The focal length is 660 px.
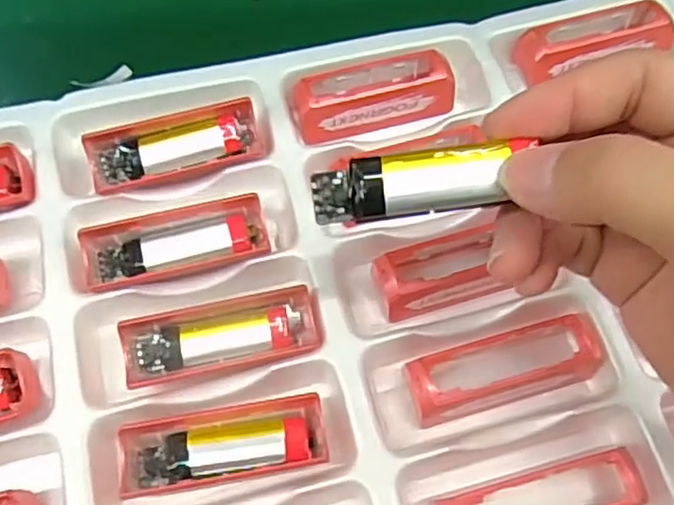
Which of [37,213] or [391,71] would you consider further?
[391,71]

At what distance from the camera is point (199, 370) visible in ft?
0.90

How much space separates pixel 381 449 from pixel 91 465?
4.39 inches

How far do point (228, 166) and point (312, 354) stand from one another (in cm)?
10.3

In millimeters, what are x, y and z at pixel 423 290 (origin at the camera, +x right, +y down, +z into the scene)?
(37, 16, 285)

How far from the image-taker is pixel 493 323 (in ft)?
0.94

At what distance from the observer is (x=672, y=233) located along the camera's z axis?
0.503 feet

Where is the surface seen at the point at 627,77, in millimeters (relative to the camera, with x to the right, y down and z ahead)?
(80, -48, 181)

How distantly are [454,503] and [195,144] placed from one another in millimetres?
194

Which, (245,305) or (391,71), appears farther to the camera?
(391,71)

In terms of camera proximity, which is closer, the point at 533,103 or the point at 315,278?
the point at 533,103

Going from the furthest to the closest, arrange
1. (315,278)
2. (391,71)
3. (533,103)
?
(391,71) > (315,278) > (533,103)

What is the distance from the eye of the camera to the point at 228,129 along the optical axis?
315 mm

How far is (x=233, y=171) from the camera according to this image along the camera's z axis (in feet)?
1.04

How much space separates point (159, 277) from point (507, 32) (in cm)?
21.4

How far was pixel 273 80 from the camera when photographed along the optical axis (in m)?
0.33

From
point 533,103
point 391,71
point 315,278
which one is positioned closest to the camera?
point 533,103

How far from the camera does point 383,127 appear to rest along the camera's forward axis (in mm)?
331

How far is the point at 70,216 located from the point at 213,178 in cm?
6.7

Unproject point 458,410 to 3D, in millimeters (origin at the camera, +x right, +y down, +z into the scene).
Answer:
(50, 65, 271)

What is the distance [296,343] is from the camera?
28.1 centimetres

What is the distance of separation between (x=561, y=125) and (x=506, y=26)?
17.8 cm

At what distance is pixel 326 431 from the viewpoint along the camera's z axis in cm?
27.6
